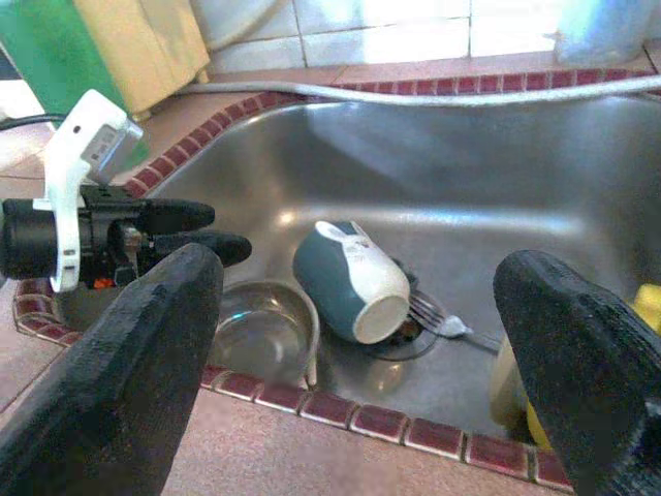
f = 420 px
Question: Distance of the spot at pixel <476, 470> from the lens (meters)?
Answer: 0.129

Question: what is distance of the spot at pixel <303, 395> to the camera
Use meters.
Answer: 0.162

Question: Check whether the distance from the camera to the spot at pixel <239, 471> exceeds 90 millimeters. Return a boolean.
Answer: true

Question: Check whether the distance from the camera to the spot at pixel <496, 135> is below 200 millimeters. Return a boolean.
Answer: false

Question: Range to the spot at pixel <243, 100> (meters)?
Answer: 0.444

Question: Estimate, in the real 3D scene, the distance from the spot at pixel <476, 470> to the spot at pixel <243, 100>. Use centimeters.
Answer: 41.0

